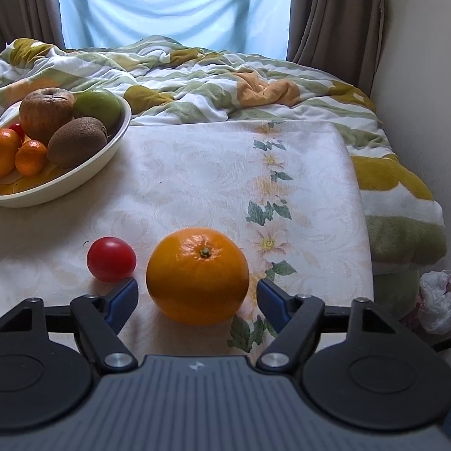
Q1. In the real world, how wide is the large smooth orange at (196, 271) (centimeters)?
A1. 4.9cm

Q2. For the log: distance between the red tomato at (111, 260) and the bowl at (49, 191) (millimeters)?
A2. 86mm

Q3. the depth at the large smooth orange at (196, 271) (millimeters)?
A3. 115mm

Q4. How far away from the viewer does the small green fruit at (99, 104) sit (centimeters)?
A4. 24.2cm

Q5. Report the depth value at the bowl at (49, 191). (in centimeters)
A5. 19.1cm

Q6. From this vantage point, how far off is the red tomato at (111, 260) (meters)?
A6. 0.159m

